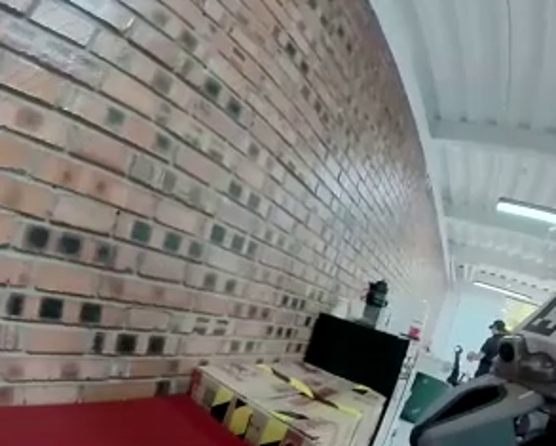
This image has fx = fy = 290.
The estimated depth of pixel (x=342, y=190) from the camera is one hundred twenty-three centimetres.
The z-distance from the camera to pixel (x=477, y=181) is three hundred ten centimetres.
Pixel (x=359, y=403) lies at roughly seventy-seven centimetres from the camera.
